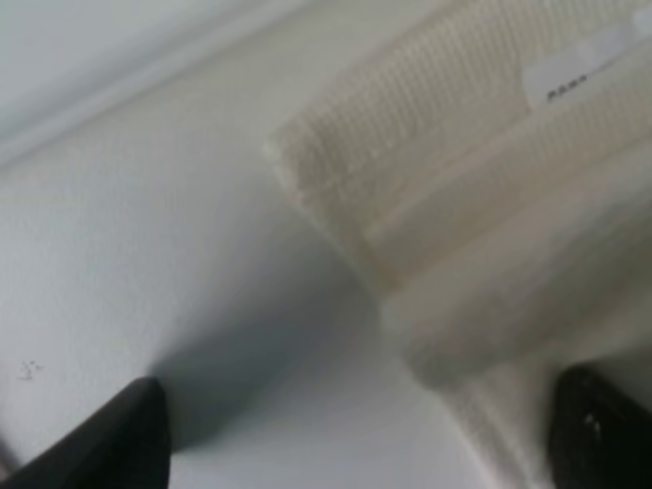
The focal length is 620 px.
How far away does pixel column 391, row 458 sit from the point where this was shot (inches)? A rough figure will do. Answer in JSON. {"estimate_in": 5}
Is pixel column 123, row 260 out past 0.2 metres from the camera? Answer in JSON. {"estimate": false}
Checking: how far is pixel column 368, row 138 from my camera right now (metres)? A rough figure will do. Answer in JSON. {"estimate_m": 0.11}
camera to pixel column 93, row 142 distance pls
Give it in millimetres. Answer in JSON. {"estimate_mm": 107}
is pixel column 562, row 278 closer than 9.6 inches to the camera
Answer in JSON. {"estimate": true}
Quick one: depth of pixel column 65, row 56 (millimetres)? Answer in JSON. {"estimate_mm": 103}
